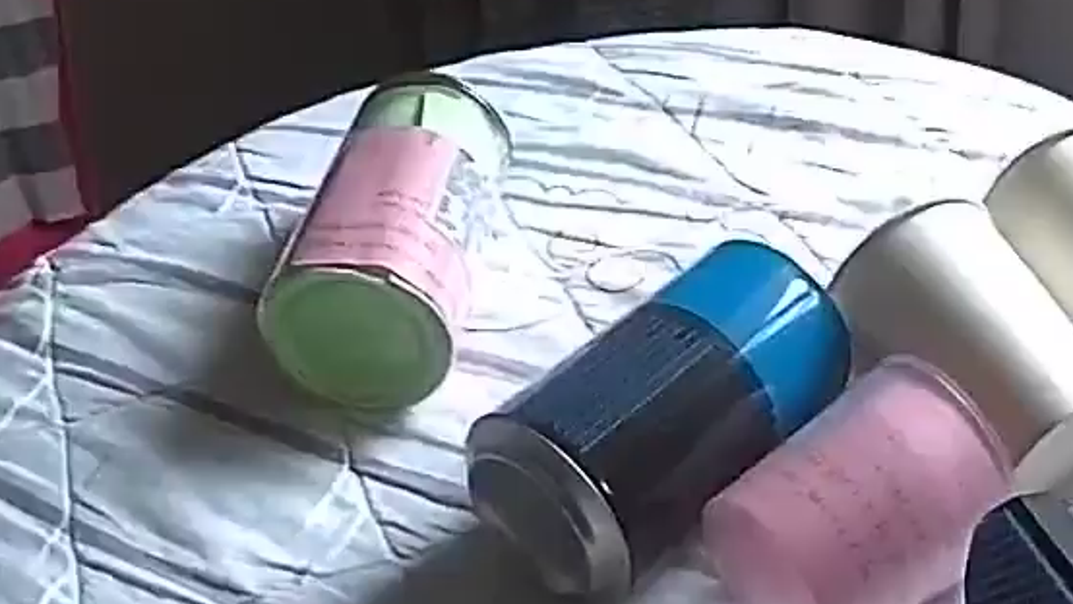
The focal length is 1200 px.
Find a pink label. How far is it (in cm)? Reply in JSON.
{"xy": [399, 202], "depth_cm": 39.8}
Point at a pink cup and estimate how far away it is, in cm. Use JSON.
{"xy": [853, 525], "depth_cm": 27.1}
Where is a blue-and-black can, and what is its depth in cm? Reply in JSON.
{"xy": [605, 463], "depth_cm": 29.5}
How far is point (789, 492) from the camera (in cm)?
28.0
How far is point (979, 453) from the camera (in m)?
0.279
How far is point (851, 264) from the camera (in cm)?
34.7
